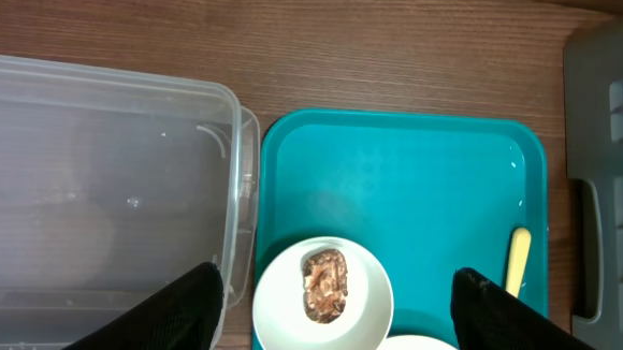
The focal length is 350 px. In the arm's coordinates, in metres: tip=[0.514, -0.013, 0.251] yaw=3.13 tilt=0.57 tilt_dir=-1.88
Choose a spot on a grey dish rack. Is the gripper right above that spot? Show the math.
Grey dish rack: pixel (622, 58)
Spot straight below the gripper: (288, 213)
Offset right in the picture ≈ 0.319 m
Offset up in the picture ≈ 0.155 m
Picture right, in the arm's axes = (cos(yaw), sin(yaw)) = (cos(3.13), sin(3.13)) = (-1.000, 0.012)
Picture up, in the arm's axes = (-sin(yaw), cos(yaw)) = (-0.012, -1.000)
Move = offset right × picture right + offset up × picture up = 0.319 × (-1.000, 0.012) + 0.155 × (-0.012, -1.000) = (-0.321, -0.151) m
New position = tip + move = (0.514, -0.013) + (-0.321, -0.151) = (0.193, -0.164) m
Length of the move = √((-0.321)² + (-0.151)²) = 0.355 m
Lined up (within 0.02 m)? 0.355 ≥ 0.02, so no
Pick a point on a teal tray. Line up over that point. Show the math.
Teal tray: pixel (421, 185)
Spot straight below the gripper: (288, 213)
Offset right in the picture ≈ 0.137 m
Offset up in the picture ≈ 0.029 m
Picture right, in the arm's axes = (cos(yaw), sin(yaw)) = (cos(3.13), sin(3.13)) = (-1.000, 0.012)
Picture up, in the arm's axes = (-sin(yaw), cos(yaw)) = (-0.012, -1.000)
Move = offset right × picture right + offset up × picture up = 0.137 × (-1.000, 0.012) + 0.029 × (-0.012, -1.000) = (-0.137, -0.027) m
New position = tip + move = (0.514, -0.013) + (-0.137, -0.027) = (0.377, -0.040) m
Length of the move = √((-0.137)² + (-0.027)²) = 0.140 m
Lined up already (within 0.02 m)? 0.140 ≥ 0.02, so no
